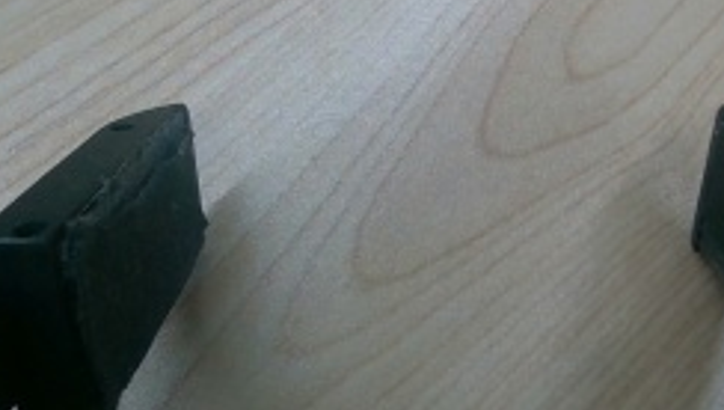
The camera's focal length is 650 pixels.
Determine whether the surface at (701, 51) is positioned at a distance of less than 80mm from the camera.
Nope

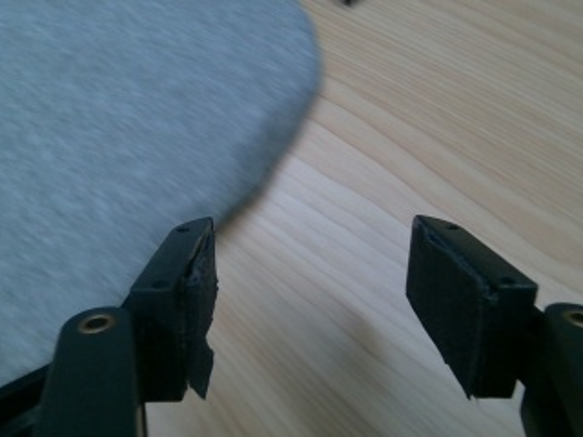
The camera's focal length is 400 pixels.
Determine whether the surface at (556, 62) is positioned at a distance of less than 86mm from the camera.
Nope

